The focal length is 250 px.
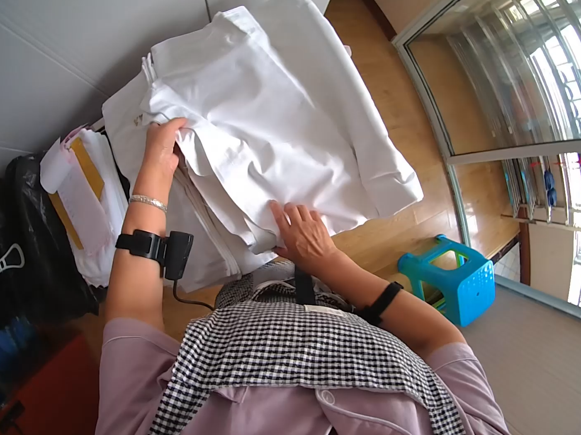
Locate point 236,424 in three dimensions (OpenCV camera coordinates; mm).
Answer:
(-40, 151, 137)

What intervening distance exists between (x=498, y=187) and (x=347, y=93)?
179.3cm

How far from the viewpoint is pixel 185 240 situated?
33.2 centimetres

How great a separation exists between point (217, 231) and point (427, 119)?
1.51 m

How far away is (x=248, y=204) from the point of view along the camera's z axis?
1.509 ft

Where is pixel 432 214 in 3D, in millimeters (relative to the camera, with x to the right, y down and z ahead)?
(911, -17, 1456)

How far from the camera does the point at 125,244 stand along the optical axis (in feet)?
0.97

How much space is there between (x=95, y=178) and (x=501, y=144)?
2.27 meters

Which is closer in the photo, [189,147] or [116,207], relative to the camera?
[189,147]

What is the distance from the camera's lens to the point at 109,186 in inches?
18.09

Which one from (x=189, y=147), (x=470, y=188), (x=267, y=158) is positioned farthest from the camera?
(x=470, y=188)

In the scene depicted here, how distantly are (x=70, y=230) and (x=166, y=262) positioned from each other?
37.7 centimetres

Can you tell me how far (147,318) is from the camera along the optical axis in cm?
27.9

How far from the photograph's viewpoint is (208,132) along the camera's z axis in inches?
16.29

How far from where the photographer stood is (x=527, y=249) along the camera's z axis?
1455 mm

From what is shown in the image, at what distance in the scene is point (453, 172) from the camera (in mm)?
1412

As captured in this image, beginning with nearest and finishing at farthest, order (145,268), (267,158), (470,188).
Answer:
(145,268) < (267,158) < (470,188)

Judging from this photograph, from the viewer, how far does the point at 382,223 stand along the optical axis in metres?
1.39

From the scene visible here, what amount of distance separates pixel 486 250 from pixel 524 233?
0.44m

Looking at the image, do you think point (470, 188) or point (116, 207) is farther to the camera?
point (470, 188)

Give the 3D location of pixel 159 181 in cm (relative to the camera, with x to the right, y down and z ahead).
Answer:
(-19.5, -5.4, 34.0)

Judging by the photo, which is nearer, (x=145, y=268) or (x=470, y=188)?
(x=145, y=268)

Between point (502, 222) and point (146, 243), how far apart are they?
7.502ft
